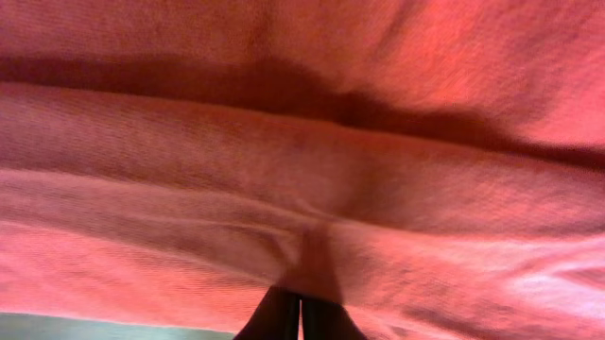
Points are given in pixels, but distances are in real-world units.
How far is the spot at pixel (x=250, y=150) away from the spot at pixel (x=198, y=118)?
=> 0.012 m
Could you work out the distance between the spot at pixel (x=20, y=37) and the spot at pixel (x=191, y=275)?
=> 0.072 m
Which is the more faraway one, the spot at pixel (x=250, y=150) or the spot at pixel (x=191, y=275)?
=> the spot at pixel (x=191, y=275)
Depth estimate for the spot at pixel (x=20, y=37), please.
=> 0.065 m
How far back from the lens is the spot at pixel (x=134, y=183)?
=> 0.067 m
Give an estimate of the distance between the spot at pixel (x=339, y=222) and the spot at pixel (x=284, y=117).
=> 0.024 m
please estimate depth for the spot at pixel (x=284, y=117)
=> 0.060 m
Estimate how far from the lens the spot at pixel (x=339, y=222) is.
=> 0.064 m
